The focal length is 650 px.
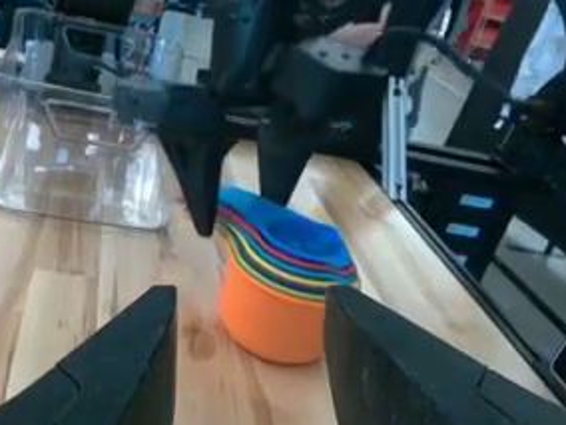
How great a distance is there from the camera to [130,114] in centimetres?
35.4

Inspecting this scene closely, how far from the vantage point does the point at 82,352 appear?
76 millimetres

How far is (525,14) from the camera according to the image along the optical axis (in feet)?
9.76

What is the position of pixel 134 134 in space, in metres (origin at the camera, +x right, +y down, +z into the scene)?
(-0.112, -0.058, 0.474)

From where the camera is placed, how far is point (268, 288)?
1.260ft

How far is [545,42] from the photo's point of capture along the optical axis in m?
2.81

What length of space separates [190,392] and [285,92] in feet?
0.59

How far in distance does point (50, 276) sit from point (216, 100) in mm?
163

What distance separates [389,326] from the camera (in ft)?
0.30

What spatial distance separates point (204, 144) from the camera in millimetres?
381

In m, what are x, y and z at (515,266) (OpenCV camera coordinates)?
(1.082, 0.254, 3.218)

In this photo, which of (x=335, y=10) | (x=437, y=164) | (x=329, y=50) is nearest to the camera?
(x=335, y=10)

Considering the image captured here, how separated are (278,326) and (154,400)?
0.32m

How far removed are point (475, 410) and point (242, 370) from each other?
1.092ft

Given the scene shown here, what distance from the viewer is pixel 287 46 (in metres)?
0.38

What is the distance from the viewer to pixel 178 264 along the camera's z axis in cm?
47.9

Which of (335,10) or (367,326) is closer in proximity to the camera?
(367,326)

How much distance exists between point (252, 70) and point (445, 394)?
0.33 meters

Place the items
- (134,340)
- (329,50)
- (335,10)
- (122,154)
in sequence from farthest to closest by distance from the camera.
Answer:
(122,154) → (329,50) → (335,10) → (134,340)

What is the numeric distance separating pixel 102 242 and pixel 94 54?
271 millimetres

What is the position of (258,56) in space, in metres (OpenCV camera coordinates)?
(-0.016, -0.091, 0.379)

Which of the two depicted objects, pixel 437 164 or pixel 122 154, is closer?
pixel 122 154

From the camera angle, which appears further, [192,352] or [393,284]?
[393,284]
